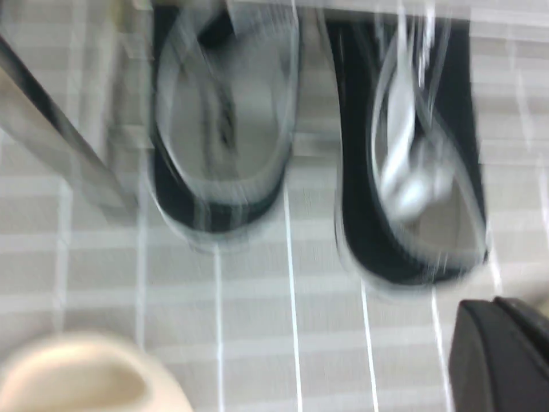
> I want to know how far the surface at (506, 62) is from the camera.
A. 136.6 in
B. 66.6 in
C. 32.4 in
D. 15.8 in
D
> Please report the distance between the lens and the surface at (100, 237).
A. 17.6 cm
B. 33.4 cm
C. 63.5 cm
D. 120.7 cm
B
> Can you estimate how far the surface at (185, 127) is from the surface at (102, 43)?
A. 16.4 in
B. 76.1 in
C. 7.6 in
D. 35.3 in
C
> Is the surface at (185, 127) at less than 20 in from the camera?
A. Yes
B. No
A
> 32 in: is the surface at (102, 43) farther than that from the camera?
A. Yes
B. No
B
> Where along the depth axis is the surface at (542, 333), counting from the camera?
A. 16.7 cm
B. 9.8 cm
B
